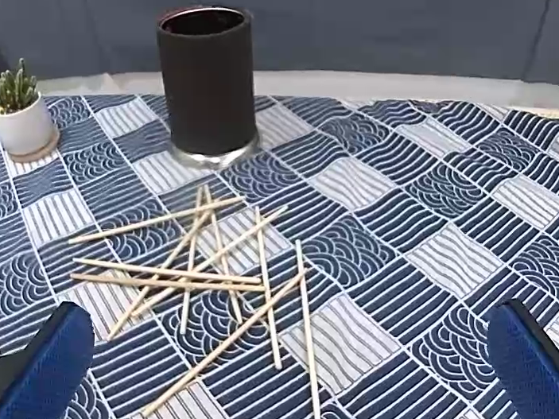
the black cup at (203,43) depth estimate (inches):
19.3
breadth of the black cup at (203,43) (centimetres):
10.1
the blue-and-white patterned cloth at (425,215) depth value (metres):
0.497
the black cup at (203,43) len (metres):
0.188
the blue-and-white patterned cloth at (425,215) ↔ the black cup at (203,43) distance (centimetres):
29.2
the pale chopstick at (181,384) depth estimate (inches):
13.6
